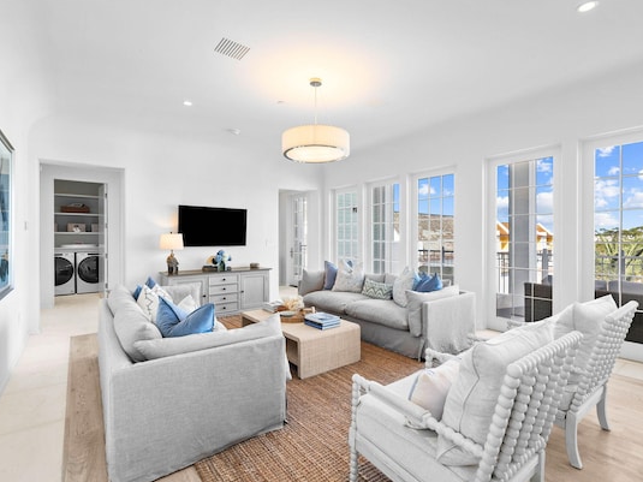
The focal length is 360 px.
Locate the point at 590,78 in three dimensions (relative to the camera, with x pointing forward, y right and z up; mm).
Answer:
(3487, 2629, 1584)

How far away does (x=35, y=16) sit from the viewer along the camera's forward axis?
2.52 meters

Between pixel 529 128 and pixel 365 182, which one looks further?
pixel 365 182

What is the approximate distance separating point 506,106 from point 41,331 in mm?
6364

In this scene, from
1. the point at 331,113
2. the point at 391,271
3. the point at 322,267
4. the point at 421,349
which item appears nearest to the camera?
the point at 421,349

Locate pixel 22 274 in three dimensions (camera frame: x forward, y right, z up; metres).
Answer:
(4.02, -3.27, -0.37)

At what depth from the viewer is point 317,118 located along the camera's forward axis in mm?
4729

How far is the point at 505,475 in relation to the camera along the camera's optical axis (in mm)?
1328

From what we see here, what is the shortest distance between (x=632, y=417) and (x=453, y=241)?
283 cm

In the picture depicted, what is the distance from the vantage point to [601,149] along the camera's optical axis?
144 inches

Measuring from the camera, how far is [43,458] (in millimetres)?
2093

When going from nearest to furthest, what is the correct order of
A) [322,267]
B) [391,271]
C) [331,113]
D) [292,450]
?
[292,450]
[331,113]
[391,271]
[322,267]

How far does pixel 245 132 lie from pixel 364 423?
4.59 meters

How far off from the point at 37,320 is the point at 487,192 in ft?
19.3

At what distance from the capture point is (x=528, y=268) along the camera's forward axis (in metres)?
4.27

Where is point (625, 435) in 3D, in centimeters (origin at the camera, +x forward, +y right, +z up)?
(223, 189, -121)

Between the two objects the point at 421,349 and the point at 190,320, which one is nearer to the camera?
the point at 190,320

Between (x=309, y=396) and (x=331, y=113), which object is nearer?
(x=309, y=396)

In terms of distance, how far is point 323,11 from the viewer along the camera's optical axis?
2.46 m

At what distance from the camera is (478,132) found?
457 cm

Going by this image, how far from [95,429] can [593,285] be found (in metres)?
4.54

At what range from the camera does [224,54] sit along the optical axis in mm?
3049

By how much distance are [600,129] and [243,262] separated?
523 centimetres
